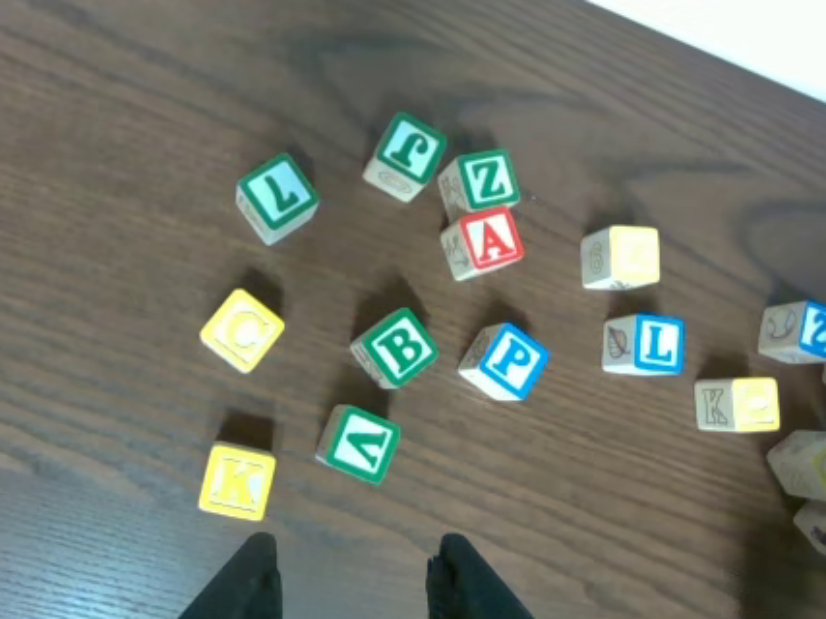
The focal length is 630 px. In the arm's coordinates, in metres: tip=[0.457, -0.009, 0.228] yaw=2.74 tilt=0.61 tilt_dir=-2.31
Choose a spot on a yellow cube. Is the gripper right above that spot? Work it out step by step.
Yellow cube: at (240, 333)
Where the gripper would land: (250, 466)
Error right in the picture ≈ -0.007 m
Error up in the picture ≈ 0.062 m
Picture right, in the arm's axes = (cos(yaw), sin(yaw)) = (cos(2.74), sin(2.74)) = (-0.920, 0.391)
Picture up, in the arm's axes = (-sin(yaw), cos(yaw)) = (-0.391, -0.920)
Move = error right × picture right + error up × picture up = -0.007 × (-0.920, 0.391) + 0.062 × (-0.391, -0.920) = (-0.018, -0.060) m
Goal = tip + move = (0.457, -0.009) + (-0.018, -0.060) = (0.439, -0.069) m
Length of the move = √((-0.018)² + (-0.060)²) = 0.063 m
Lined up (within 0.02 m)? 0.063 ≥ 0.02, so no
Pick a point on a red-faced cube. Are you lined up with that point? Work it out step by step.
Red-faced cube: at (482, 242)
Where the gripper would land: (250, 466)
Error right in the picture ≈ 0.115 m
Error up in the picture ≈ 0.113 m
Picture right, in the arm's axes = (cos(yaw), sin(yaw)) = (cos(2.74), sin(2.74)) = (-0.920, 0.391)
Picture up, in the arm's axes = (-sin(yaw), cos(yaw)) = (-0.391, -0.920)
Move = error right × picture right + error up × picture up = 0.115 × (-0.920, 0.391) + 0.113 × (-0.391, -0.920) = (-0.150, -0.059) m
Goal = tip + move = (0.457, -0.009) + (-0.150, -0.059) = (0.307, -0.068) m
Length of the move = √((-0.150)² + (-0.059)²) = 0.161 m
Lined up (within 0.02 m)? 0.161 ≥ 0.02, so no
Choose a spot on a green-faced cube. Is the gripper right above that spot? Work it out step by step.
Green-faced cube: at (275, 194)
Where the gripper would land: (250, 466)
Error right in the picture ≈ 0.008 m
Error up in the picture ≈ 0.129 m
Picture right, in the arm's axes = (cos(yaw), sin(yaw)) = (cos(2.74), sin(2.74)) = (-0.920, 0.391)
Picture up, in the arm's axes = (-sin(yaw), cos(yaw)) = (-0.391, -0.920)
Move = error right × picture right + error up × picture up = 0.008 × (-0.920, 0.391) + 0.129 × (-0.391, -0.920) = (-0.058, -0.116) m
Goal = tip + move = (0.457, -0.009) + (-0.058, -0.116) = (0.399, -0.125) m
Length of the move = √((-0.058)² + (-0.116)²) = 0.130 m
Lined up (within 0.02 m)? 0.130 ≥ 0.02, so no
